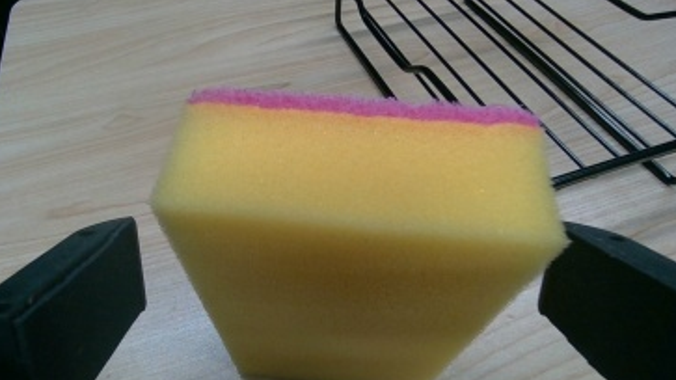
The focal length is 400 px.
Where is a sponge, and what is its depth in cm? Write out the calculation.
Location: (356, 213)
Edge pixels: (162, 228), (554, 255)
Size in the image = √((554 - 162)² + (255 - 228)²) = 393 px
Real size ≈ 6.7 cm
Distance = focal length × real size / size in the image = 400 × 6.7 / 393 = 6.8 cm
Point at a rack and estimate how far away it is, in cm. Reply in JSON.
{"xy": [486, 45], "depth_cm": 27.5}
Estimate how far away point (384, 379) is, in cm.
13.7
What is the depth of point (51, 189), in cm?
20.7
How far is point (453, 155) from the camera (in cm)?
7.2
